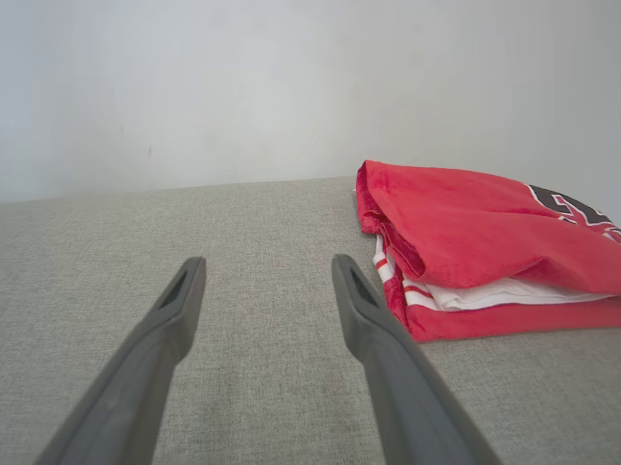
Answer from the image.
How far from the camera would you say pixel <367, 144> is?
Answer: 524mm.
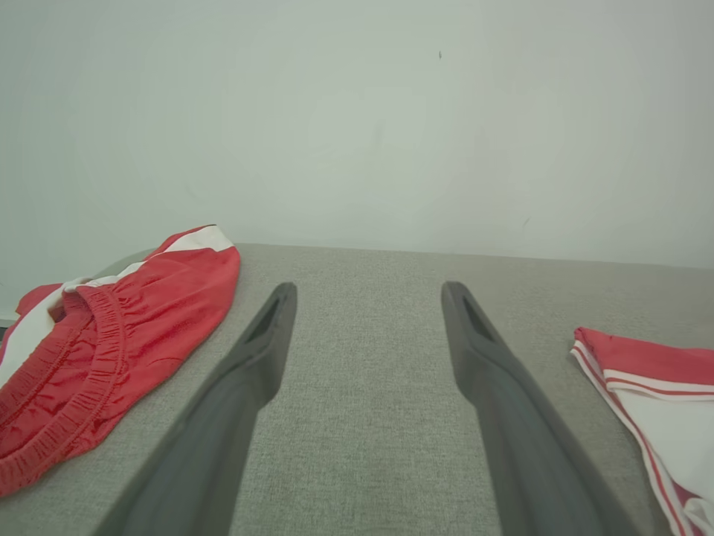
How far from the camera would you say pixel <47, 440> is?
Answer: 189mm.
